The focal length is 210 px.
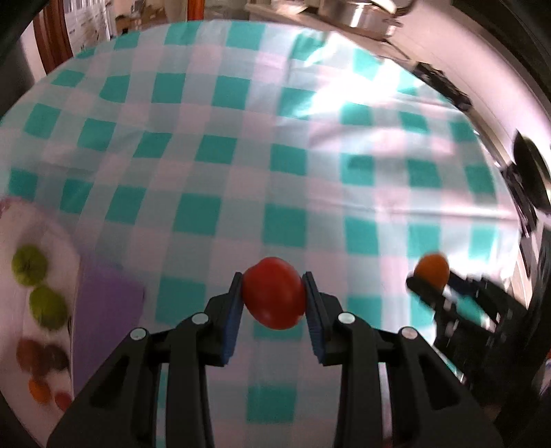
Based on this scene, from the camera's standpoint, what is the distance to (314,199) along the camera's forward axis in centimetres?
29.3

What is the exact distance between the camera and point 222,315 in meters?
0.081

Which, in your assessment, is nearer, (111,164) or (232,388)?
(232,388)

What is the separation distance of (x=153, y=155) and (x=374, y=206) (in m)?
0.352

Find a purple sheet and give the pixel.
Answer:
(103, 310)

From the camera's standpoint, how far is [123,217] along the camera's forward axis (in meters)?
0.235

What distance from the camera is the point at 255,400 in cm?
17.9

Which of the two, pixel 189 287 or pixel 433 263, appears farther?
pixel 189 287

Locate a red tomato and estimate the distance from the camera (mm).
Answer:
[273, 297], 101 mm

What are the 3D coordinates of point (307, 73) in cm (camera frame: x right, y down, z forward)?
(5.5, -25.9, 28.8)

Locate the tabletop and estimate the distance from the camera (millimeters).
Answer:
(275, 145), 321 millimeters

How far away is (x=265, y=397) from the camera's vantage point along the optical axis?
0.182m

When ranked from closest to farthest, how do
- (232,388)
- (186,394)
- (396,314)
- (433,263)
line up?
1. (186,394)
2. (433,263)
3. (232,388)
4. (396,314)

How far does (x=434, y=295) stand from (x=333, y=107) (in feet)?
1.071

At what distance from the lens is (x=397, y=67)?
0.889ft

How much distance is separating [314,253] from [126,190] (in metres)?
0.278

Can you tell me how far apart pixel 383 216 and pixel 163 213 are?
0.315 m

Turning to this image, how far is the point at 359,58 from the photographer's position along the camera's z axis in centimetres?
26.3

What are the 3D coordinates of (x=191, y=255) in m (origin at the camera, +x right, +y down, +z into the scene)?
(-0.097, 0.033, 0.234)

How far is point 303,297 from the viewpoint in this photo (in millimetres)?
107
